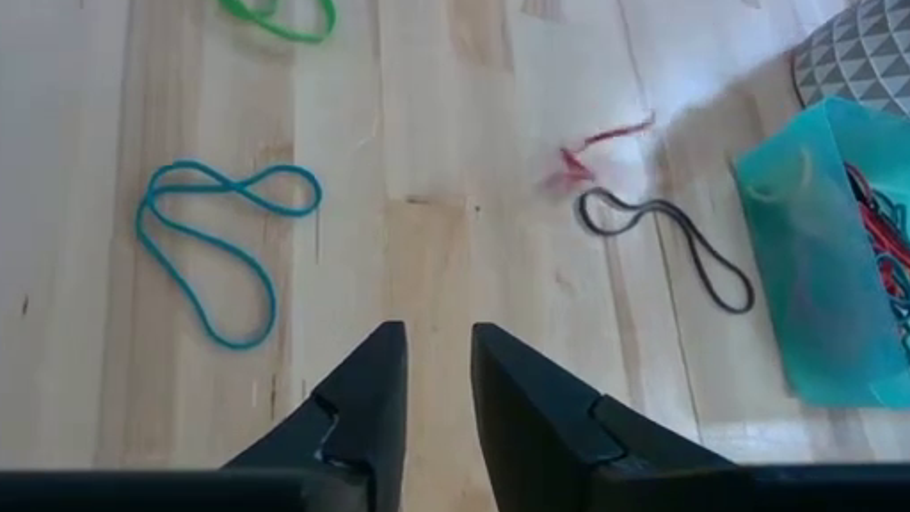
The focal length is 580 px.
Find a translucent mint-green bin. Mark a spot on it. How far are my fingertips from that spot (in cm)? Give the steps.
Where the fingertips would meet: at (453, 353), depth ~ 10.9 cm
Translucent mint-green bin: at (848, 367), depth ~ 31.5 cm
Forward = object depth - fingertip depth = 31.5 - 10.9 = 20.6 cm
Right of the fingertips ~ 23.8 cm
Down from the fingertips ~ 4.3 cm
Straight-line distance = sqrt(forward**2 + right**2 + down**2) = sqrt(20.6**2 + 23.8**2 + 4.3**2) = 31.8 cm
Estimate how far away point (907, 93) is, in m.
0.401
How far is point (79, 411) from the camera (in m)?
0.204
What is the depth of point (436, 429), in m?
0.254
